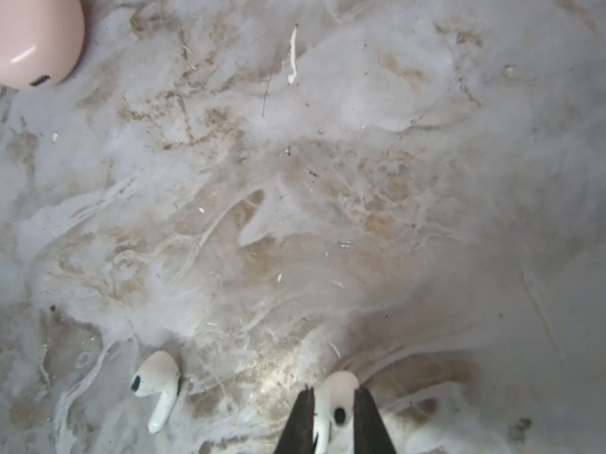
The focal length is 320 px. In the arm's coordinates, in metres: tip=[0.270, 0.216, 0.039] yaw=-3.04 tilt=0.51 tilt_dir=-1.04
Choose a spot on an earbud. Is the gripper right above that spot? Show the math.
Earbud: pixel (340, 380)
Where the gripper would land: (345, 371)
Error right in the picture ≈ -0.001 m
Error up in the picture ≈ -0.002 m
Picture right, in the arm's axes = (cos(yaw), sin(yaw)) = (cos(-3.04), sin(-3.04)) = (-0.995, -0.101)
Picture up, in the arm's axes = (-sin(yaw), cos(yaw)) = (0.101, -0.995)
Move = error right × picture right + error up × picture up = -0.001 × (-0.995, -0.101) + (-0.002) × (0.101, -0.995) = (0.001, 0.002) m
Goal = tip + move = (0.270, 0.216) + (0.001, 0.002) = (0.271, 0.218) m
Length of the move = √(0.001² + 0.002²) = 0.002 m
Lined up (within 0.02 m)? 0.002 < 0.02, so yes
